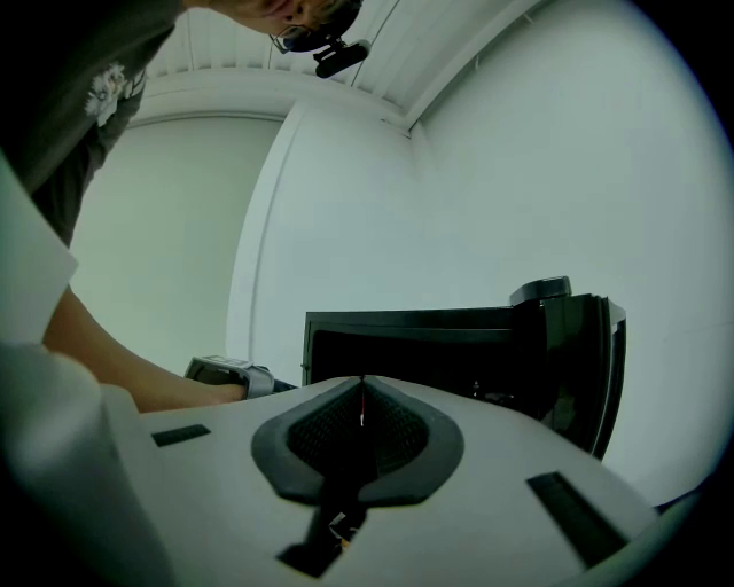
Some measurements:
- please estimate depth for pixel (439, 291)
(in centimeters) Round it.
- 100 cm
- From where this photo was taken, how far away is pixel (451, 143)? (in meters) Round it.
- 0.94 m
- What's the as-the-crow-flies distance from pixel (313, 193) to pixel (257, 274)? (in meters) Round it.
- 0.51 m
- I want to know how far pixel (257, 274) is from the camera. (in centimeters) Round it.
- 66 cm
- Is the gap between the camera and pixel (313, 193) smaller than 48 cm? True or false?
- false
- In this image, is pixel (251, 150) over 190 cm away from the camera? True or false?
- false
